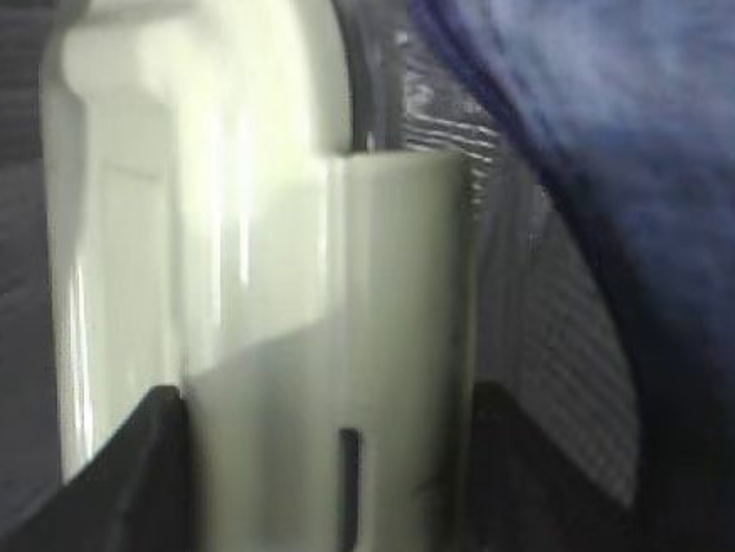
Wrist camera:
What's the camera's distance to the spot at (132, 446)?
3.7 inches
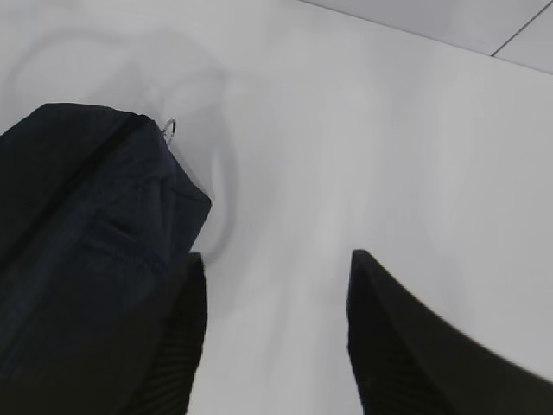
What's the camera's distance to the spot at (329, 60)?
18.4 inches
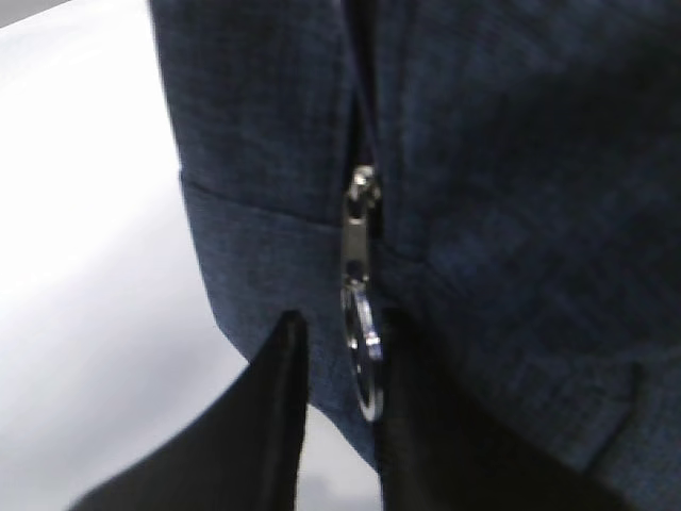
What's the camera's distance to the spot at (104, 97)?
16.2 inches
